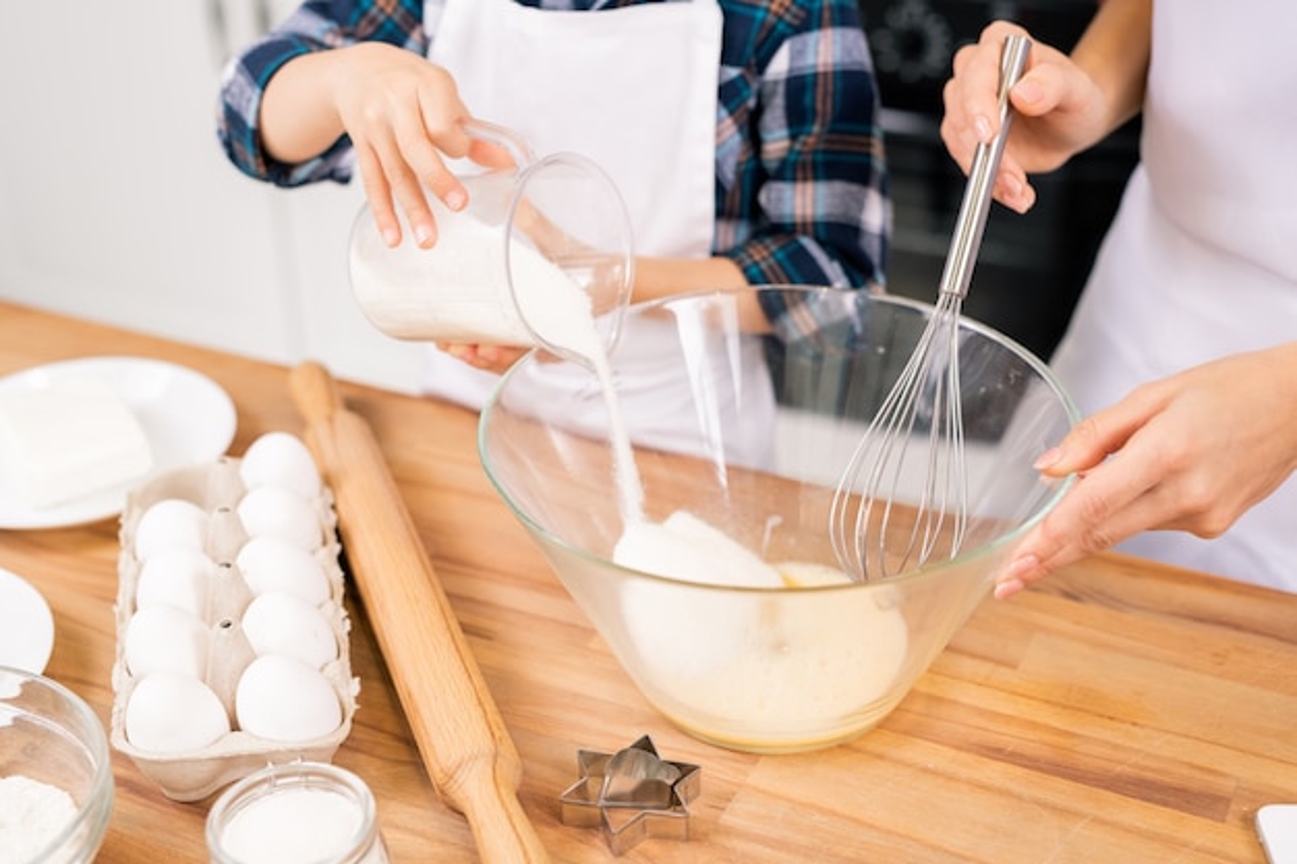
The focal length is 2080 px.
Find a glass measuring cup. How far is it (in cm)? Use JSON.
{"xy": [506, 260], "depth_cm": 97.1}
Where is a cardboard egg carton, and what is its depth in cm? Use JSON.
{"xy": [222, 635], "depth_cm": 94.4}
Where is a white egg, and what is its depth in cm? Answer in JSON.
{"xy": [175, 713], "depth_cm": 90.9}
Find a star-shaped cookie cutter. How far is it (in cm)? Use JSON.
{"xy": [630, 796], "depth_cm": 91.5}
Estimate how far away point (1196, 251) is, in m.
1.213
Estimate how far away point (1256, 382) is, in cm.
96.2
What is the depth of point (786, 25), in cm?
126.1
